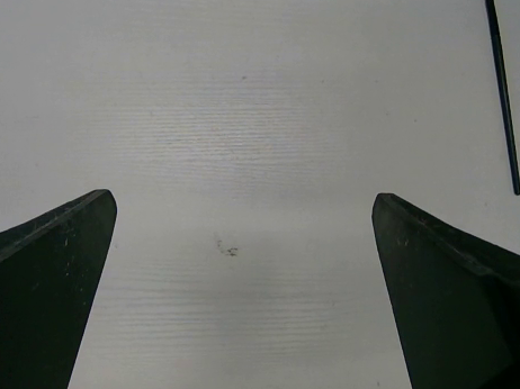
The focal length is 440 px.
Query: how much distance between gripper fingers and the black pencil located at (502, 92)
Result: 278 mm.
